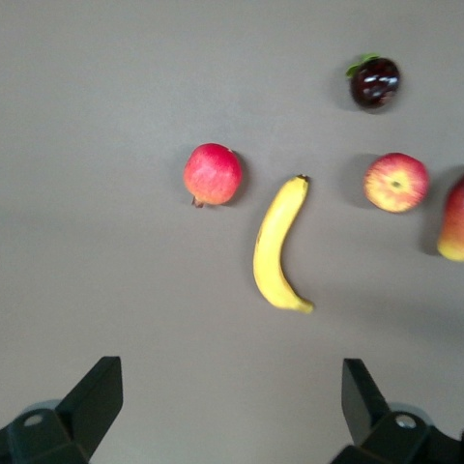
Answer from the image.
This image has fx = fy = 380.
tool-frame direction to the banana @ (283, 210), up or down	Up
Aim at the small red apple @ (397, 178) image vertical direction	Up
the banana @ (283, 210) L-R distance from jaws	Right by 0.05 m
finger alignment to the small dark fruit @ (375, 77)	Right by 0.15 m and up by 0.22 m
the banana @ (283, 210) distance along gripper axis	0.34 m
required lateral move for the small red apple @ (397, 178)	Right
